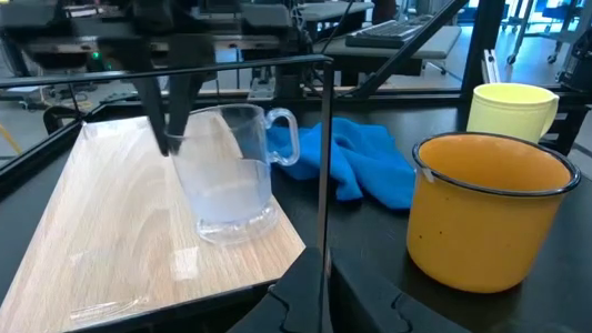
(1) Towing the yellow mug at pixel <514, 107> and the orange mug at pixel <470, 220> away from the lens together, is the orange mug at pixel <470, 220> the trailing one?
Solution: Yes
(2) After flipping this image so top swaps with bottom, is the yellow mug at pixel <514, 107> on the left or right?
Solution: Right
